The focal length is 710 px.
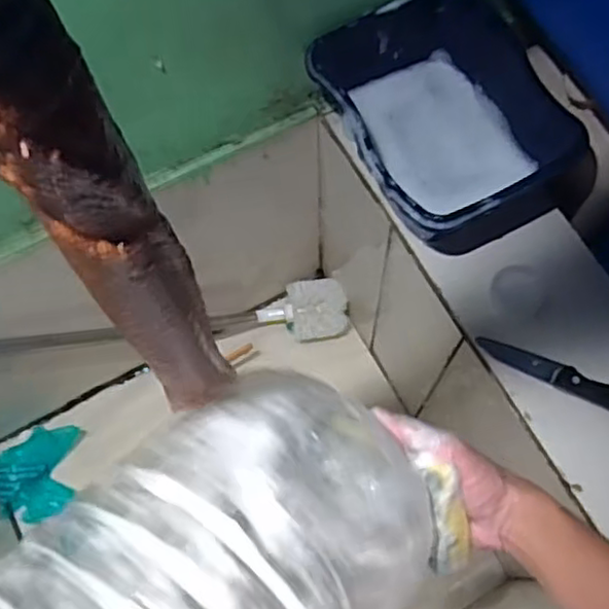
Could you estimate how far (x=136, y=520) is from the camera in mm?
363

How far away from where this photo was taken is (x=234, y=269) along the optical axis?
3.219 feet

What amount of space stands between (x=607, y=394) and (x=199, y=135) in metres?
0.403

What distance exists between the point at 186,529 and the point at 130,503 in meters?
0.038

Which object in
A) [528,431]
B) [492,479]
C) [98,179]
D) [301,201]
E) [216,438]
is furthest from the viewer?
[301,201]

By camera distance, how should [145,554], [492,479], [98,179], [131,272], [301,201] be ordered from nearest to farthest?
[98,179] < [131,272] < [145,554] < [492,479] < [301,201]

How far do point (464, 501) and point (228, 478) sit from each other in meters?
0.174

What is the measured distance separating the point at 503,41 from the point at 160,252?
16.93 inches

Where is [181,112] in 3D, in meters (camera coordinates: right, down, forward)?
(-0.100, -0.157, 0.591)

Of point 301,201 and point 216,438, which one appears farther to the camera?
point 301,201

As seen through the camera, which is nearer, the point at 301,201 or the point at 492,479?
the point at 492,479

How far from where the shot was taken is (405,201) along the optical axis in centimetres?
52.8

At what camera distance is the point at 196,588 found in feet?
1.120

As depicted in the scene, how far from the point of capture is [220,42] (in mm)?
558

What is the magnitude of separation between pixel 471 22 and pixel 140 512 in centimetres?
48.0

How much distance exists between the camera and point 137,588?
0.336m

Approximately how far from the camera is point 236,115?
63.1cm

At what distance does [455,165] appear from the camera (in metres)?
0.612

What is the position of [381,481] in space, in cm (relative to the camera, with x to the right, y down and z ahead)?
(5.4, 12.3, 48.6)

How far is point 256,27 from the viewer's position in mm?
566

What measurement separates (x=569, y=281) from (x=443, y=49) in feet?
0.804

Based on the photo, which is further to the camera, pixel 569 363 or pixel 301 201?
pixel 301 201

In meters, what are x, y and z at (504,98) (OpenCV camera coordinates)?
(0.174, -0.179, 0.602)
